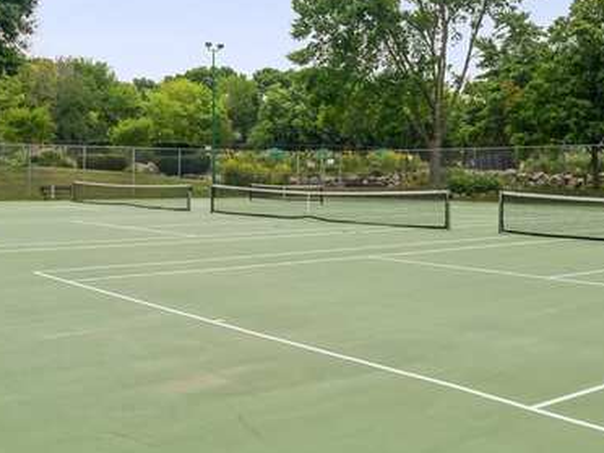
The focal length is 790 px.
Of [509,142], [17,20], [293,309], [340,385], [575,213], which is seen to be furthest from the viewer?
[509,142]

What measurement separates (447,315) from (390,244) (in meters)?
7.94

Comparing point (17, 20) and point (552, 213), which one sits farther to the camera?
point (17, 20)

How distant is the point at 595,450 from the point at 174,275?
8.29 m

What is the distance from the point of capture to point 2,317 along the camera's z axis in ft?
27.9

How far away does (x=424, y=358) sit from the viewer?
6358mm

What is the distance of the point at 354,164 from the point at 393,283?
31.9m

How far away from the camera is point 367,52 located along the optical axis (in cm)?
4472

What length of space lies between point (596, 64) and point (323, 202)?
15633mm

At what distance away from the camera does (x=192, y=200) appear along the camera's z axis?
1523 inches

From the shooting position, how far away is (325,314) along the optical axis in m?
8.40

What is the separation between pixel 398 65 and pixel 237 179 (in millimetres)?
11414

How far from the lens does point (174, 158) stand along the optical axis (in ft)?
175

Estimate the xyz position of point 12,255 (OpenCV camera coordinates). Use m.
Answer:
(-5.04, 0.49, 14.36)

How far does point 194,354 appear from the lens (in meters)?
6.62

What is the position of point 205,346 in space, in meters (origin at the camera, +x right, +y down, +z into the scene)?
(-0.82, 1.02, 6.92)

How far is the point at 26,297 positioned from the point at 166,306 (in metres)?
1.87

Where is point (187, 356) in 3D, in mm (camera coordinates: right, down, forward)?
(-919, 1049, 6571)

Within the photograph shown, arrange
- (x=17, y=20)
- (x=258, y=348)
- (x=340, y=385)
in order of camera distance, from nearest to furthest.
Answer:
(x=340, y=385) → (x=258, y=348) → (x=17, y=20)

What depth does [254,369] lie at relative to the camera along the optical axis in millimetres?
6077

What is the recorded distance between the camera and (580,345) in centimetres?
674

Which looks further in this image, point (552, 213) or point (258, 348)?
point (552, 213)

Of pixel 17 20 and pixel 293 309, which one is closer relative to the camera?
pixel 293 309
